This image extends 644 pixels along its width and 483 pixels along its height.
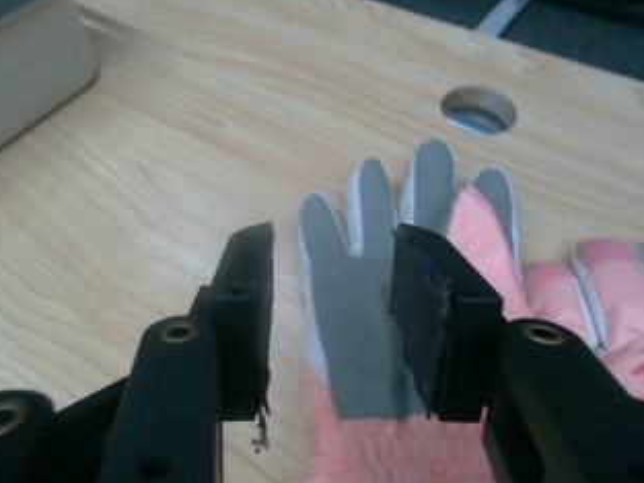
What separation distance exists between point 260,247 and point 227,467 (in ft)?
0.451

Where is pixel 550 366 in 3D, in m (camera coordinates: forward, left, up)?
(0.064, -0.032, -0.017)

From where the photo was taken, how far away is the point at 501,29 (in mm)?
1342

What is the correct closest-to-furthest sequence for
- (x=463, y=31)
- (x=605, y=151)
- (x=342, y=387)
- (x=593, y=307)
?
(x=342, y=387) → (x=593, y=307) → (x=605, y=151) → (x=463, y=31)

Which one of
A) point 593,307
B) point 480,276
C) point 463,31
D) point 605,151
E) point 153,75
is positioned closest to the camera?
point 480,276

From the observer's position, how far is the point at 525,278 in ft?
0.743

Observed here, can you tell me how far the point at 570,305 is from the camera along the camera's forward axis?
0.662 ft

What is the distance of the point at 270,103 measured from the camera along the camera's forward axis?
0.315 meters

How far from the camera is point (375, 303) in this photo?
0.190 meters

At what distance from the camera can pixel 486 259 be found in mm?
185

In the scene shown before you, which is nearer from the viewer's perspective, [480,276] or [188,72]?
[480,276]

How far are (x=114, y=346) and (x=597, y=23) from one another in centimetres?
164.8

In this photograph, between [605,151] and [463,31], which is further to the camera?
[463,31]

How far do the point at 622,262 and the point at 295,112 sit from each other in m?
0.209

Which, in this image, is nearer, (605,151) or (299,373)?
(299,373)

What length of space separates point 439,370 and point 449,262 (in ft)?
0.067

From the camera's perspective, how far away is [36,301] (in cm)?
22.8

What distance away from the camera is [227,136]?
0.975 feet

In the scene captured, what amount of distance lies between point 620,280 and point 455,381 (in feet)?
0.534

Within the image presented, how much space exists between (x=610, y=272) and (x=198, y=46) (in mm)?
320

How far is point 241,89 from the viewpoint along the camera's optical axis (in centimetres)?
32.4

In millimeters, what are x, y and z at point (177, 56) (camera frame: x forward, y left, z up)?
(346, 115, 147)

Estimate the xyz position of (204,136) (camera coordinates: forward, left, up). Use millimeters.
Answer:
(297, 80, 71)
